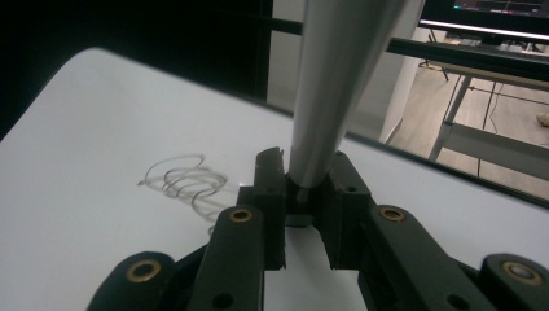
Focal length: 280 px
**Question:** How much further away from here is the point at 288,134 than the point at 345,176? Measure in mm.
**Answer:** 52

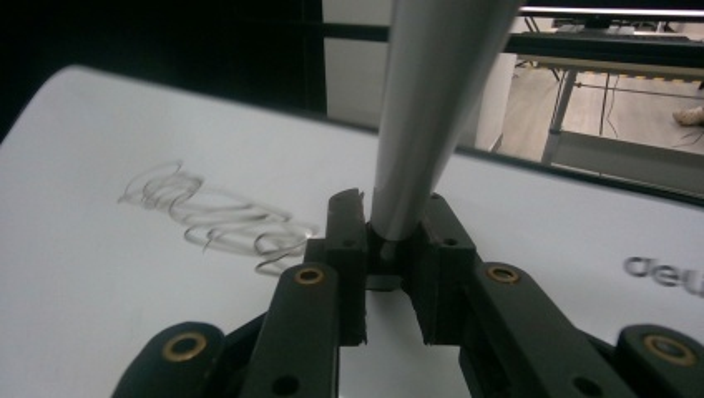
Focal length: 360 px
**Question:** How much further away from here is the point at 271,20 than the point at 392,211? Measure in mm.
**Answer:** 1070

